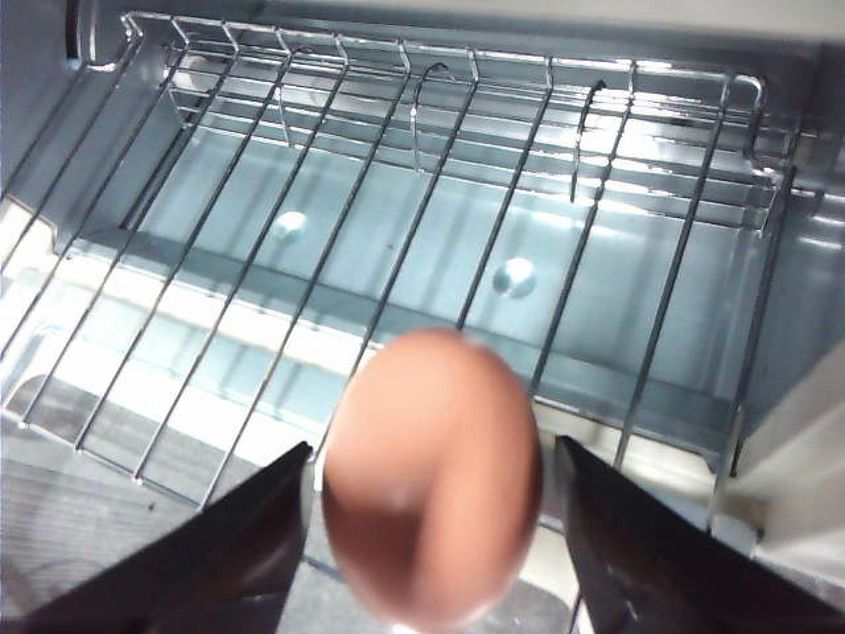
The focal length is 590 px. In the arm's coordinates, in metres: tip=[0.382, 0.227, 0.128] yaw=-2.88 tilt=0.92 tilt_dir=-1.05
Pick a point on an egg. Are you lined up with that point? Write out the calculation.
Egg: at (432, 476)
Going straight down, the gripper lands at: (437, 458)
Gap right in the picture ≈ 0.005 m
Gap up in the picture ≈ -0.009 m
Picture right, in the arm's axes = (cos(yaw), sin(yaw)) = (cos(-2.88), sin(-2.88)) = (-0.966, -0.259)
Picture up, in the arm's axes = (-sin(yaw), cos(yaw)) = (0.259, -0.966)
Move = gap right × picture right + gap up × picture up = 0.005 × (-0.966, -0.259) + (-0.009) × (0.259, -0.966) = (-0.007, 0.007) m
Target = tip + move = (0.382, 0.227) + (-0.007, 0.007) = (0.375, 0.234) m
Length of the move = √((-0.007)² + 0.007²) = 0.010 m
Lined up (within 0.02 m)? 0.010 < 0.02, so yes
